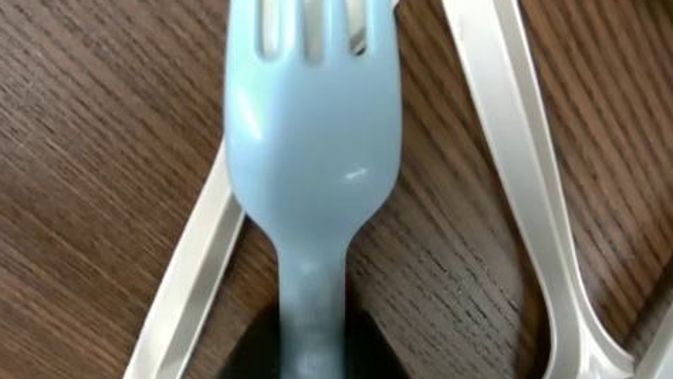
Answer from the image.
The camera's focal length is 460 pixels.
Guess how far the point at column 408, row 365 is from the lens.

105 mm

I need the actual distance from the point at column 81, row 337 to the point at column 408, row 365, not the on-screen one.

70 mm

the depth at the point at column 422, row 57?

77 mm

The point at column 81, row 337 — depth?

94 mm

Please identify which of the point at column 364, row 56 and the point at column 632, row 229 is nearest the camera.

the point at column 364, row 56

Let me know the depth of the point at column 186, row 14.

71 mm

Say the depth of the point at column 625, row 33.

78 mm

